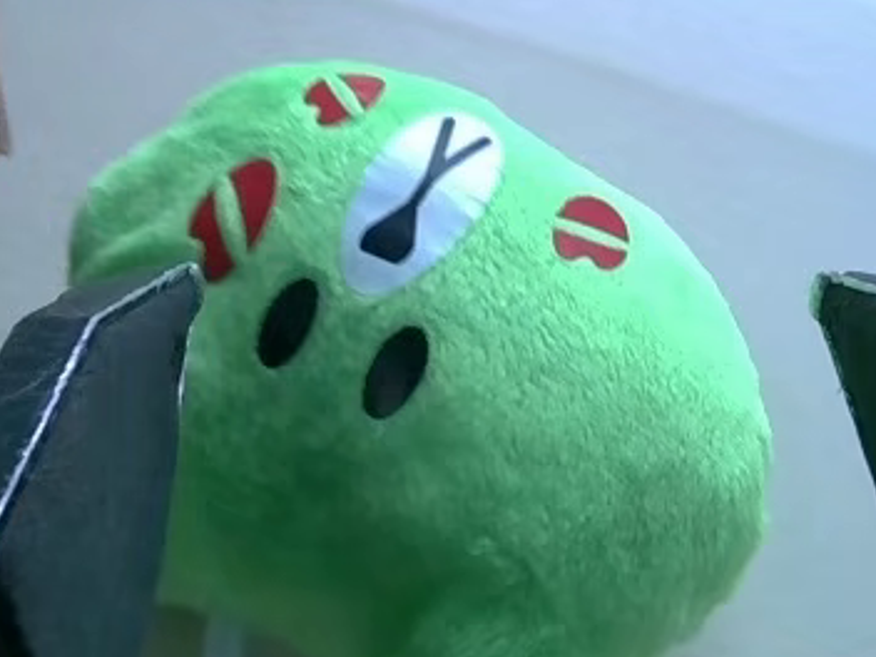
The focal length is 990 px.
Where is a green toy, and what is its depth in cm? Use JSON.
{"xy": [476, 441], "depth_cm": 11.1}
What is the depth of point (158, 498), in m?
0.091
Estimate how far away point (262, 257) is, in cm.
12.6
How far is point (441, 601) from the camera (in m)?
0.108
